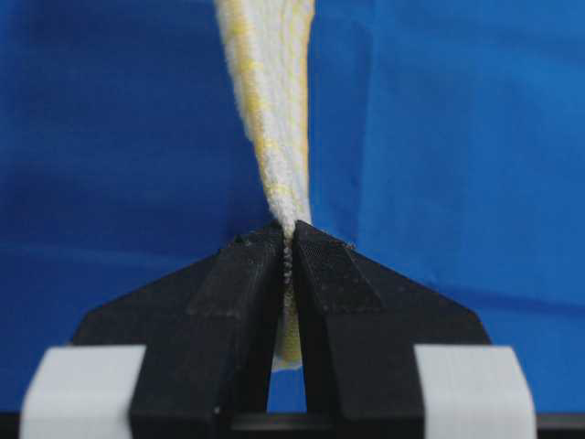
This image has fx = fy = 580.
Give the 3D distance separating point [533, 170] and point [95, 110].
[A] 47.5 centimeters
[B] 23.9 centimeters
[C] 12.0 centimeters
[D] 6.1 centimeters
[B] 23.9 centimeters
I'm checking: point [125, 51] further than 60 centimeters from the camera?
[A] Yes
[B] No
[B] No
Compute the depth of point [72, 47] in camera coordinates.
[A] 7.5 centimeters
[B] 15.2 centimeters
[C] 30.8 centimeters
[C] 30.8 centimeters
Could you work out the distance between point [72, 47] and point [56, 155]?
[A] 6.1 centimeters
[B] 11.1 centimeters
[A] 6.1 centimeters
